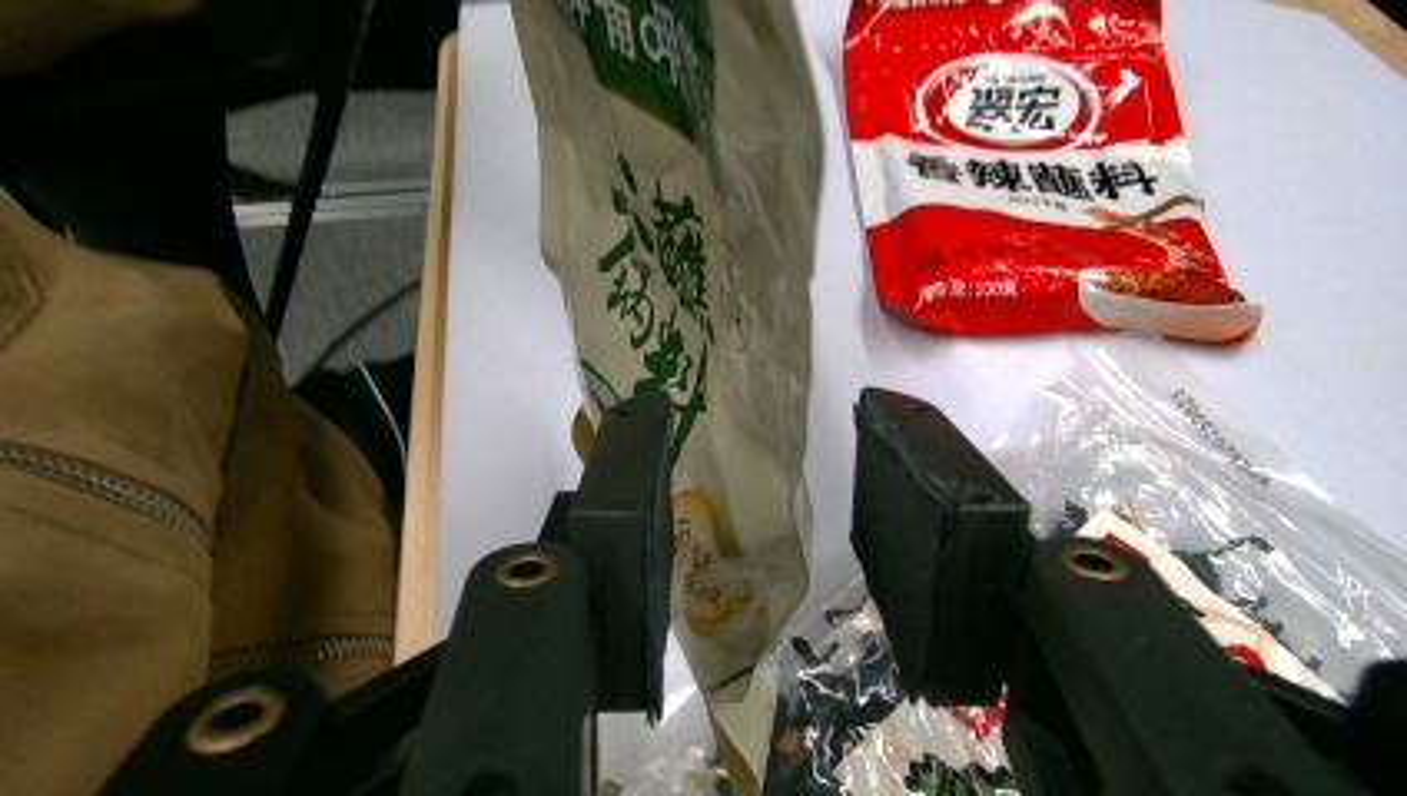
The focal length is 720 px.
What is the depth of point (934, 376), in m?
0.270
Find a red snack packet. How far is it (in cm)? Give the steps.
Pixel: (1027, 184)
Endpoints: (857, 170), (1189, 170)
Size in pixels = 1189 - 857 = 332 px
Actual size ≈ 15.0 cm
Depth = focal length × actual size / size in pixels = 720 × 15.0 / 332 = 32.5 cm
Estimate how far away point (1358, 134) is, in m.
0.363
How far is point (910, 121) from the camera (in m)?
0.352
